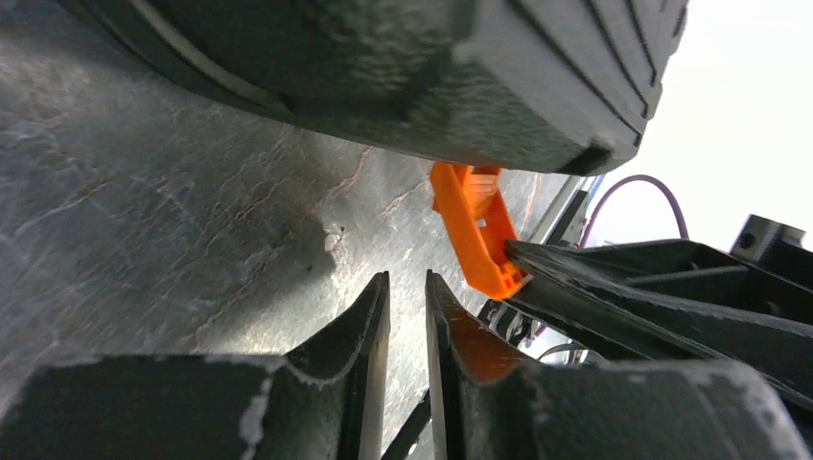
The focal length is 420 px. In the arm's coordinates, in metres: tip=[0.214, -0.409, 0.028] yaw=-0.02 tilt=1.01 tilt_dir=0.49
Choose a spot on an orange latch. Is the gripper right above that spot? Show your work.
Orange latch: pixel (470, 205)
Going straight down, the gripper lands at: (366, 266)
Offset right in the image ~ 0.011 m
Offset up in the image ~ 0.030 m
Image right, in the arm's axes = (cos(yaw), sin(yaw)) = (cos(-0.02), sin(-0.02)) = (1.000, -0.020)
Image up, in the arm's axes = (-sin(yaw), cos(yaw)) = (0.020, 1.000)
Move = offset right * image right + offset up * image up = 0.011 * (1.000, -0.020) + 0.030 * (0.020, 1.000) = (0.012, 0.030) m
Goal = tip + move = (0.214, -0.409) + (0.012, 0.030) = (0.226, -0.379) m
Distance to move = sqrt(0.012**2 + 0.030**2) = 0.032 m
Lined up (within 0.02 m)? 0.032 >= 0.02, so no
